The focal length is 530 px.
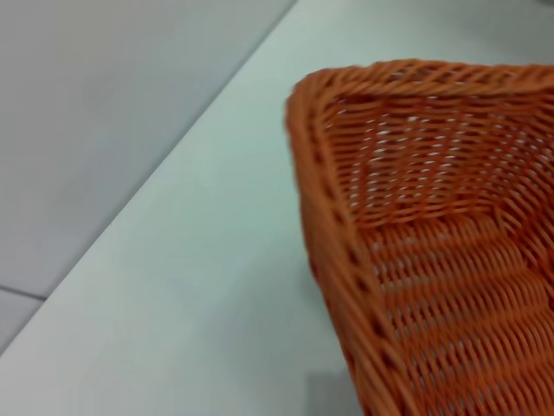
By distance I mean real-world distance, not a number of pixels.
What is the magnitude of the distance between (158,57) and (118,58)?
0.035 meters

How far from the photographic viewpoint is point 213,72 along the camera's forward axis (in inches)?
17.85

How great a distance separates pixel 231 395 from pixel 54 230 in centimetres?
19.6

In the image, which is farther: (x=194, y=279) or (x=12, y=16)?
(x=194, y=279)

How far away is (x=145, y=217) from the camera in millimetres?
443

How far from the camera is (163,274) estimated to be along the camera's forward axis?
418mm

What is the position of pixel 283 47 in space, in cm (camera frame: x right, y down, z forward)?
(1.1, -14.2, 46.0)

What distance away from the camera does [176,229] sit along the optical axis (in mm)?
428

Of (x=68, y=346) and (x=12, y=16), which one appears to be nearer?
(x=12, y=16)

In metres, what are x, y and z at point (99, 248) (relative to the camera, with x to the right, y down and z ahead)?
(-0.143, 0.032, 0.443)

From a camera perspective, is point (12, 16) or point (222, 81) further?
point (222, 81)

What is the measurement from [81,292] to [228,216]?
0.138m

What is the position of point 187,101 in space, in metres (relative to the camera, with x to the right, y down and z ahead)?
(-0.072, -0.093, 0.451)

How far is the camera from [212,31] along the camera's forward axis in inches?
16.93

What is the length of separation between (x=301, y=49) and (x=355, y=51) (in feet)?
0.156

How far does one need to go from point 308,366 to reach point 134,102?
239 mm

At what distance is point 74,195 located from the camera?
1.396 feet

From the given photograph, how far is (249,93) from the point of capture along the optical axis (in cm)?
45.4

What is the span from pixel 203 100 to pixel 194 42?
54 millimetres

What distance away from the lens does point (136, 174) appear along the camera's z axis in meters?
0.457

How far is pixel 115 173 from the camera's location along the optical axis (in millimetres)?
441
